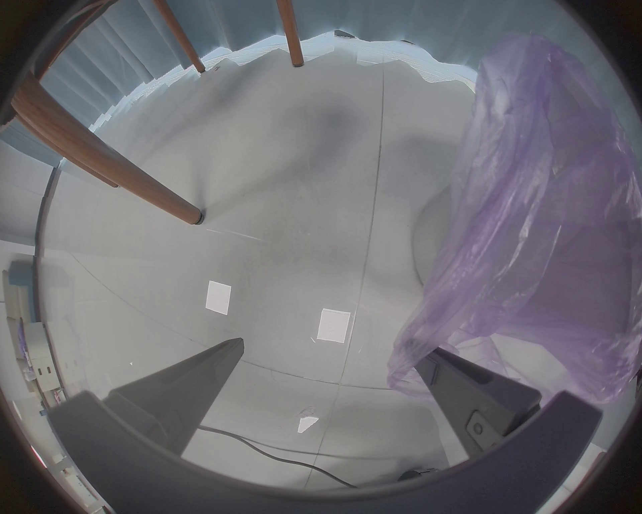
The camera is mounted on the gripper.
Now find how far pixel 447,137 is from pixel 230,161.
[A] 679 mm
[B] 1871 mm
[C] 409 mm
[D] 1127 mm
Answer:
C
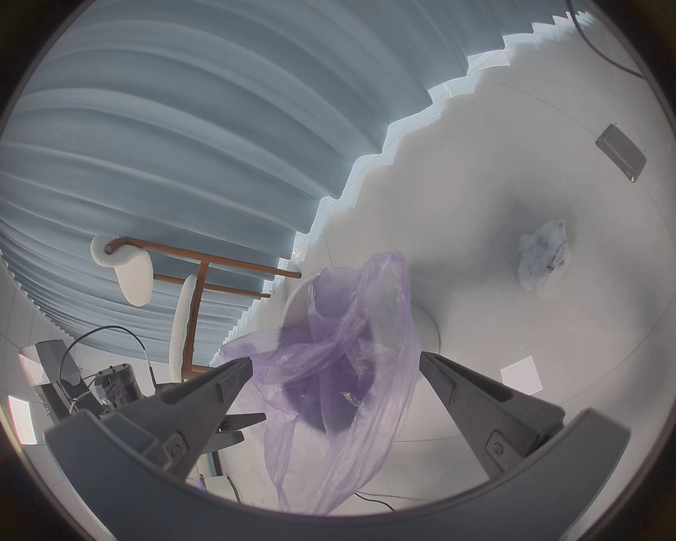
Now find how far pixel 283,175 is from pixel 295,106.
[A] 423 mm
[B] 226 mm
[C] 64 mm
[D] 121 mm
Answer:
B
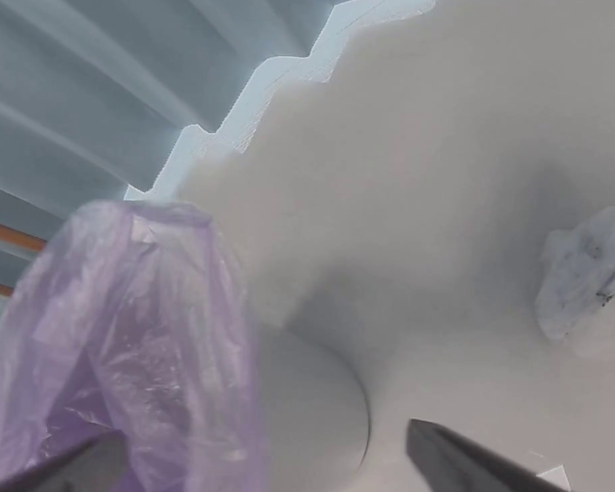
Now find how far pixel 548,444 is from pixel 415,318.
[A] 92 mm
[B] 168 mm
Answer:
B
